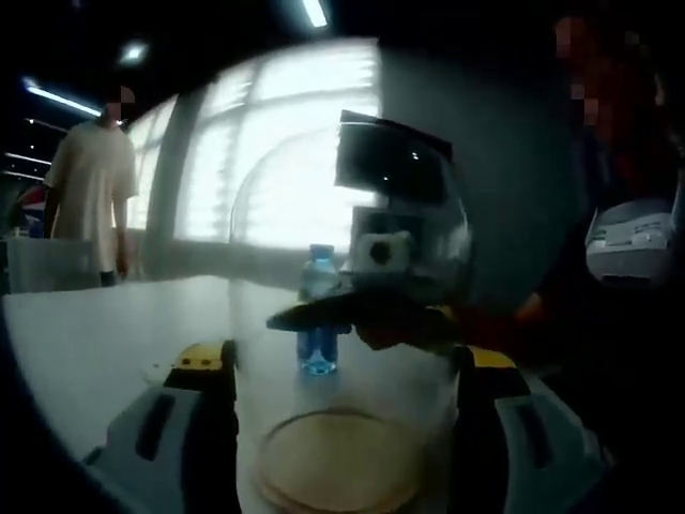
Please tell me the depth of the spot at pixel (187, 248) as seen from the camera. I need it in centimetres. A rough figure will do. Approximately 164 cm.
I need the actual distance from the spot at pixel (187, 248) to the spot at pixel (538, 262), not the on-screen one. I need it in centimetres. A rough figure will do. Approximately 267 cm.
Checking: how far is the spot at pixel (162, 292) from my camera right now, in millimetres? Approximately 592 mm.
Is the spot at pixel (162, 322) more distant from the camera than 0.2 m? Yes.
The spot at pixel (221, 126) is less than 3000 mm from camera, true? Yes.
